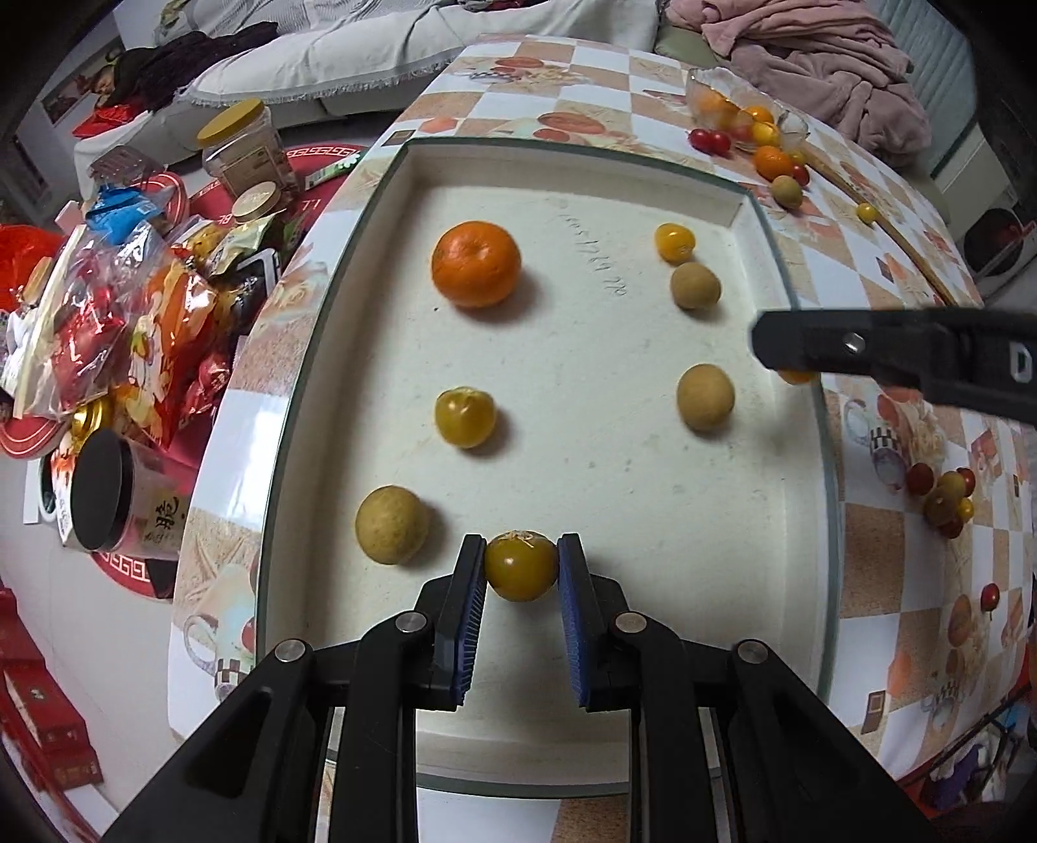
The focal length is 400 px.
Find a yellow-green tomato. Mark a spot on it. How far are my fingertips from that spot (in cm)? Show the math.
Where the fingertips would meet: at (521, 547), depth ≈ 13.1 cm
Yellow-green tomato: at (522, 568), depth ≈ 10.9 cm
Forward = object depth − fingertip depth = 10.9 − 13.1 = -2.2 cm
Right of the fingertips ≈ 0.0 cm
Down from the fingertips ≈ 0.0 cm
Total distance = √(forward² + right² + down²) = √((-2.2)² + 0.0² + 0.0²) = 2.2 cm
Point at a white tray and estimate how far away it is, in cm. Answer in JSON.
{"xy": [584, 467], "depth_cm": 15.4}
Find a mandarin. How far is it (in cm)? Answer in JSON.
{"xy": [477, 263], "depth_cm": 14.6}
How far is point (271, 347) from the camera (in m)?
0.171
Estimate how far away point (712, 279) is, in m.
0.163
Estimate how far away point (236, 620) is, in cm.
13.0
